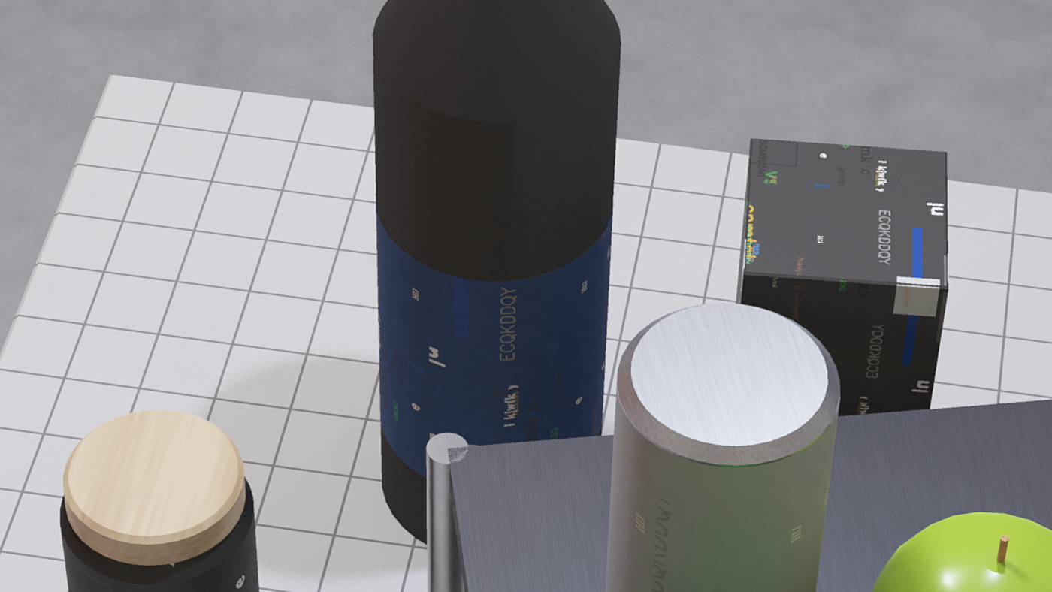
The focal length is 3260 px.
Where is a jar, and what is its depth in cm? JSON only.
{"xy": [158, 508], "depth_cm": 111.4}
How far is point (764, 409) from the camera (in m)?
0.95
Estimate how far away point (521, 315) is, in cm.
118.9
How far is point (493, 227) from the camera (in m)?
1.16
